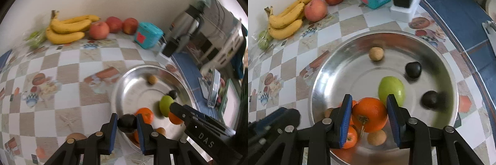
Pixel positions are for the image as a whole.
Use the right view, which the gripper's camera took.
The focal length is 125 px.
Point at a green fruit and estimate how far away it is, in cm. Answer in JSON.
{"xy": [391, 89], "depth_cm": 16.5}
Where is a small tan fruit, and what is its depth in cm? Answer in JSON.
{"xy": [376, 53], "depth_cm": 21.7}
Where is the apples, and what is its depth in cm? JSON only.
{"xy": [315, 9], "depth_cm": 30.8}
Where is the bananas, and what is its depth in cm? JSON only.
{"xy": [286, 21], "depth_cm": 31.9}
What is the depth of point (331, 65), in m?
0.22
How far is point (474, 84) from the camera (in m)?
0.16
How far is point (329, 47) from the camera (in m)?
0.28
